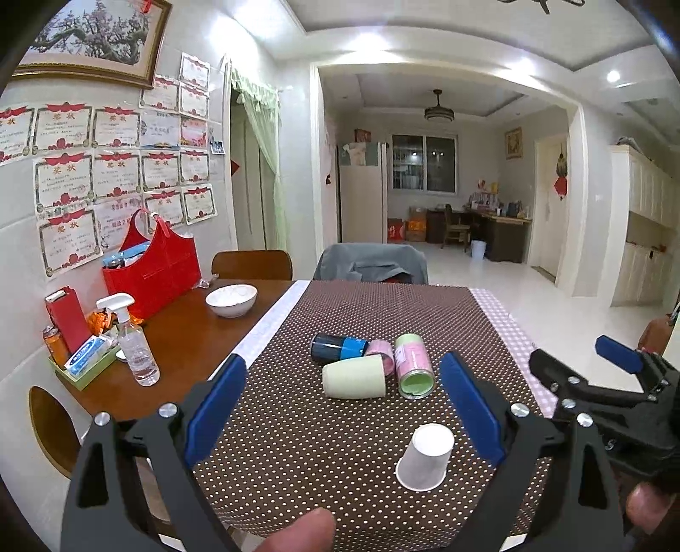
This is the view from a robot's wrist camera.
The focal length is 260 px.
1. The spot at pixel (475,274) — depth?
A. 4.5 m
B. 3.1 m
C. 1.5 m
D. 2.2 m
B. 3.1 m
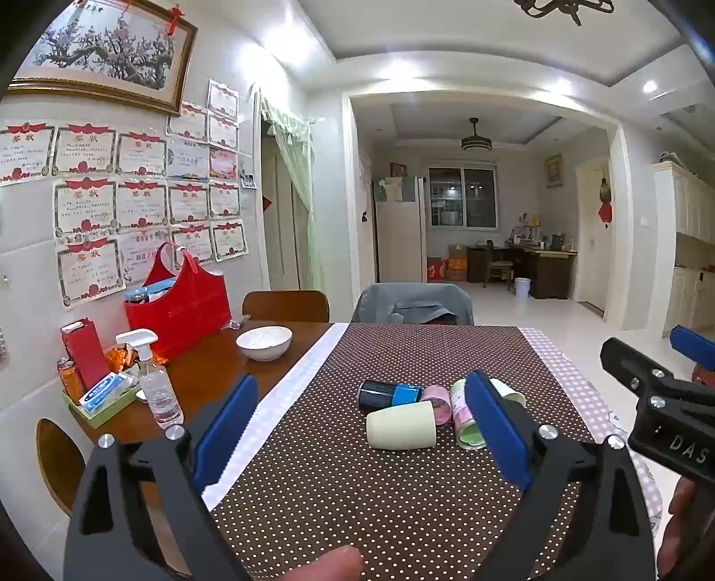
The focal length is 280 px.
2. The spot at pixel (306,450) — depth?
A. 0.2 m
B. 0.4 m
B. 0.4 m
